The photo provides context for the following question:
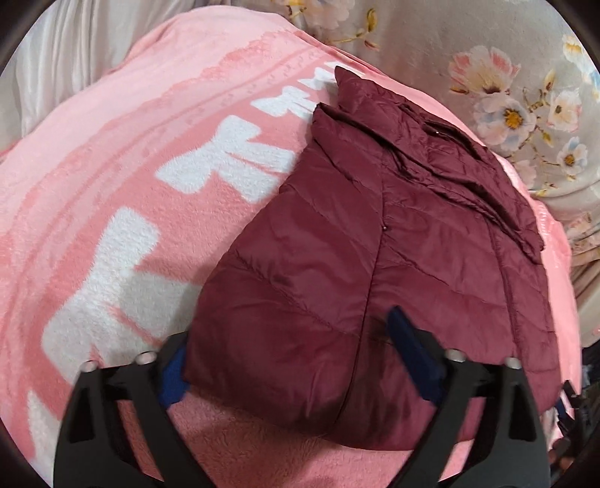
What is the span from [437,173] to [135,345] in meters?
0.309

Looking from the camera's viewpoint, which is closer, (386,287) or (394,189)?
(386,287)

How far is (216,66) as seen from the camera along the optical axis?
274 mm

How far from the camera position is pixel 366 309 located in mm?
124

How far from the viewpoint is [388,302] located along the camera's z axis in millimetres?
128

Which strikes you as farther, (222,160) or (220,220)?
(222,160)

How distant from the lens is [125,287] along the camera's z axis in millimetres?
100

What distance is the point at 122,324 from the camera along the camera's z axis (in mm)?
90

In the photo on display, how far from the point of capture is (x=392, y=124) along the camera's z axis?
245mm

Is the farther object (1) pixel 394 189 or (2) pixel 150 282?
(1) pixel 394 189

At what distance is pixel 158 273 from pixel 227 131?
0.497ft

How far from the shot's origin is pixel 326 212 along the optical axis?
0.150 meters

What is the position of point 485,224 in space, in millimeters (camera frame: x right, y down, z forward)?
(225, -23, 212)

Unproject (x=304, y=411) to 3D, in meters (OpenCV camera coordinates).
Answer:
(0.002, 0.073, 0.082)

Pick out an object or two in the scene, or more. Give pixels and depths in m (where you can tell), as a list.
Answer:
- grey floral sheet (506, 93)
- pink fleece blanket (131, 157): 0.150 m
- maroon quilted jacket (374, 270): 0.141 m

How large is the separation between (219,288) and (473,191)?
30.7 cm

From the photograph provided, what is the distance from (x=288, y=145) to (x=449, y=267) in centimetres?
18.2

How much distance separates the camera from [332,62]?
0.411 meters
